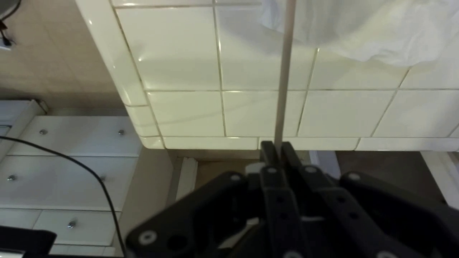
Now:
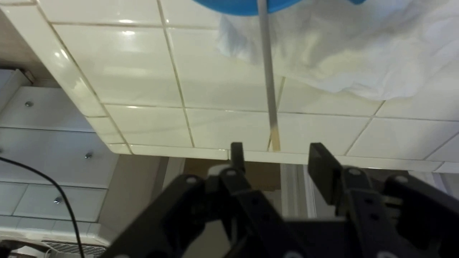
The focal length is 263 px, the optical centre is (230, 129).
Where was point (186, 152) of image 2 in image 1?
[217, 143]
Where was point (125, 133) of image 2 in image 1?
[161, 124]
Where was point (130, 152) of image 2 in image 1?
[163, 146]
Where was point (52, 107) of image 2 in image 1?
[66, 134]
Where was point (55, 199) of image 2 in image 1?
[69, 223]
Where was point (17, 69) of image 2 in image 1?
[32, 100]
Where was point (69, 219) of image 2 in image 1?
[82, 244]
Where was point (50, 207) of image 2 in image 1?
[64, 232]
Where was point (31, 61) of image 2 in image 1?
[46, 92]
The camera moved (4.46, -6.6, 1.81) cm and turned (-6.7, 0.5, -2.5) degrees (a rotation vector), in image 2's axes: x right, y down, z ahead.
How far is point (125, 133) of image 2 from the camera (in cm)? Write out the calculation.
Same point in image 1: (161, 124)
Lens distortion: small
Corrected for the turn = (161, 124) rotated by (6.7, -0.5, 2.5) degrees = (159, 90)
Parallax in y = 90 - 133 = -43 px
Pixels from centre = 90 - 129 = -39 px
Depth = (focal length × move down - pixels from centre × move ahead) / parallax = (263 × (-6.6) - (-39) × 1.81) / (-43) = (-1735.8 - (-70.59)) / (-43) = -1665.21 / (-43) = 38.7 cm
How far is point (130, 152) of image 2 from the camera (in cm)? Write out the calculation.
Same point in image 1: (163, 146)
Lens distortion: small
Corrected for the turn = (163, 146) rotated by (6.7, -0.5, 2.5) degrees = (161, 112)
Parallax in y = 112 - 152 = -40 px
Pixels from centre = 112 - 129 = -17 px
Depth = (focal length × move down - pixels from centre × move ahead) / parallax = (263 × (-6.6) - (-17) × 1.81) / (-40) = (-1735.8 - (-30.77)) / (-40) = -1705.03 / (-40) = 42.6 cm
